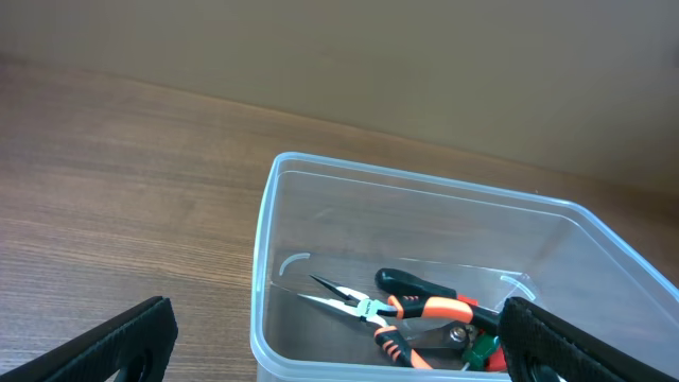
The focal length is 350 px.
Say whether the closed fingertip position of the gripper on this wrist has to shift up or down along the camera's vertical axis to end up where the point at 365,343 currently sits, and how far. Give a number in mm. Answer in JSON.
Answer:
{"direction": "down", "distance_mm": 86}

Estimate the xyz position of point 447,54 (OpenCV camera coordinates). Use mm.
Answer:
(171, -222, 555)

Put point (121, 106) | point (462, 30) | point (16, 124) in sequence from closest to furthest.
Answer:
point (16, 124) → point (121, 106) → point (462, 30)

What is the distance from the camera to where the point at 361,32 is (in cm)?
53.0

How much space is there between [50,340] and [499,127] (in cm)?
67.0

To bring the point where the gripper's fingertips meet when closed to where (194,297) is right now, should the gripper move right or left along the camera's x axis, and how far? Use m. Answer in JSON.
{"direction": "left", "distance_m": 0.113}

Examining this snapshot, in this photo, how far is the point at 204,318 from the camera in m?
0.255

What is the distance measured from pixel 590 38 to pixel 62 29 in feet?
2.688

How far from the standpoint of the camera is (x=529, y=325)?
0.267 feet

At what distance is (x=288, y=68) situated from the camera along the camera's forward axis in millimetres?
557

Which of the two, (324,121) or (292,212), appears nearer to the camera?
(292,212)

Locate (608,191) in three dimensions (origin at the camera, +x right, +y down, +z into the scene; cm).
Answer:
(53.3, -0.1, 68.0)

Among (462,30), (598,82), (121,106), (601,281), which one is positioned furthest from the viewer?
(598,82)

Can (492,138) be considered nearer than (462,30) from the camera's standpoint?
No

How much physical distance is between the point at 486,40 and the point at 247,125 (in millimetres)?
399

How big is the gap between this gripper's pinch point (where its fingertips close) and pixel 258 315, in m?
0.077

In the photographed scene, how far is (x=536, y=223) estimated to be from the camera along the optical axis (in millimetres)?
357

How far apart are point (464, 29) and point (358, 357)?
50.0 centimetres

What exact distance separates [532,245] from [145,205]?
15.86 inches

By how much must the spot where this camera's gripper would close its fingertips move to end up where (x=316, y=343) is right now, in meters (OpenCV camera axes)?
(-0.018, 0.081, 0.166)

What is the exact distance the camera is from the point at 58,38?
1.692ft

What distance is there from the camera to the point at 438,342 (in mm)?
281

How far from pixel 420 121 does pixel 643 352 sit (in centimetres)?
44.6

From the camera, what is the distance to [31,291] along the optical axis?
239 mm

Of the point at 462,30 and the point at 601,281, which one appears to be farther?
the point at 462,30

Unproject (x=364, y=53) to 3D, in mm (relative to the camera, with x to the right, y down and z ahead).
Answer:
(37, -221, 549)

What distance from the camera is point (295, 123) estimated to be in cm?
56.9
